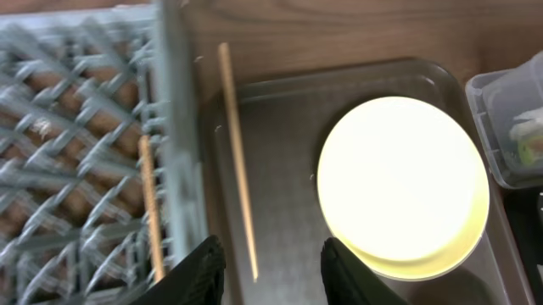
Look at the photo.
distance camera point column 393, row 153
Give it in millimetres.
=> Roughly 302 mm.
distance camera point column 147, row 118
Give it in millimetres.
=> Roughly 272 mm.
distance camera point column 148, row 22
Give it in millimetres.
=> Roughly 278 mm.
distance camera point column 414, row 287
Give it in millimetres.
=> Roughly 280 mm.
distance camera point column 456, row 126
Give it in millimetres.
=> Roughly 298 mm.
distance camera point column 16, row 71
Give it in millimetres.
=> Roughly 267 mm.
